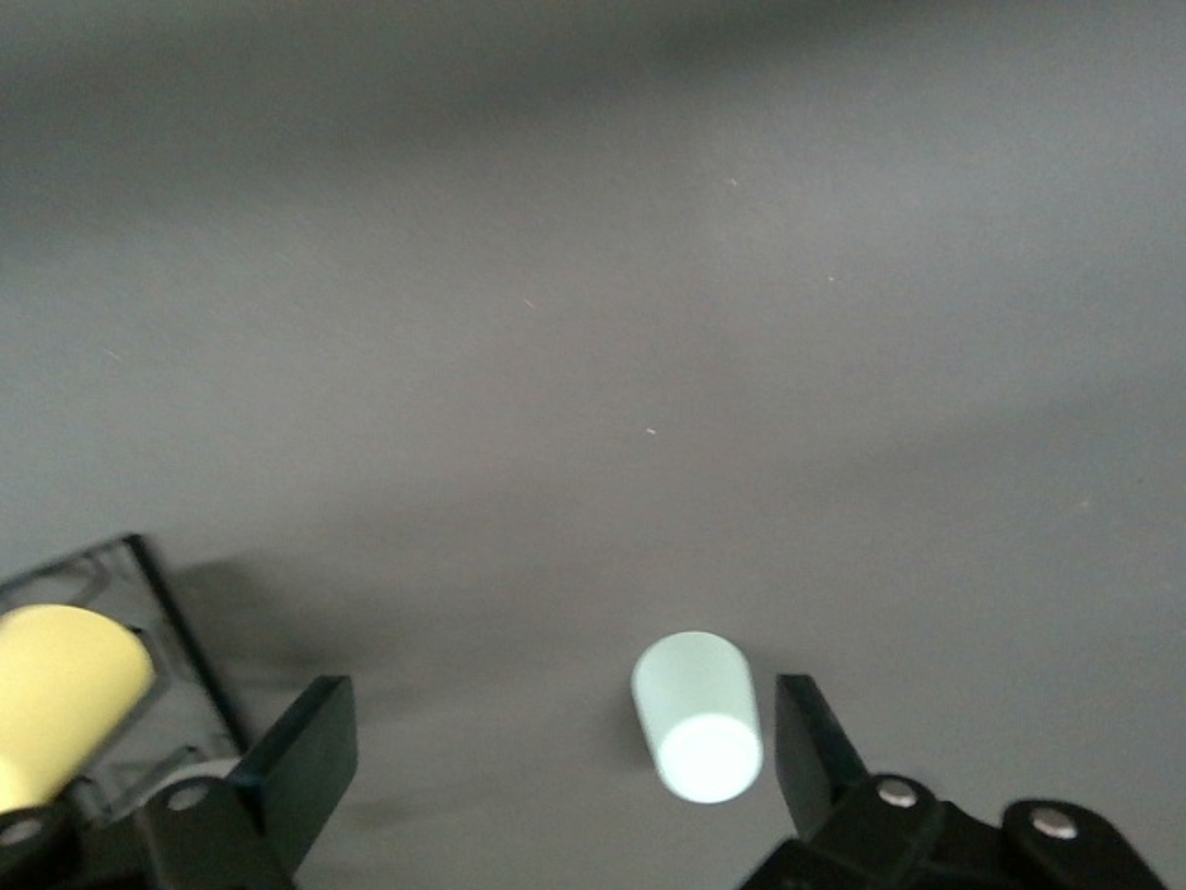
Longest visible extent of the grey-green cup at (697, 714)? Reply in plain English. At full length, the grey-green cup at (697, 714) measures close to 4.1 inches.
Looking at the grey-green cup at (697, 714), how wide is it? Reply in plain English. The real width of the grey-green cup at (697, 714) is roughly 2.7 inches.
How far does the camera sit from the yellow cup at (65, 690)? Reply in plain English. From where the picture was taken, the yellow cup at (65, 690) is about 13.3 inches away.
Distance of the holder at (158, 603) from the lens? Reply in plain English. From where the picture was taken, the holder at (158, 603) is about 17.5 inches away.
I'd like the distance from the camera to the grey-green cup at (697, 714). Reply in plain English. From the lens, the grey-green cup at (697, 714) is about 15.4 inches away.
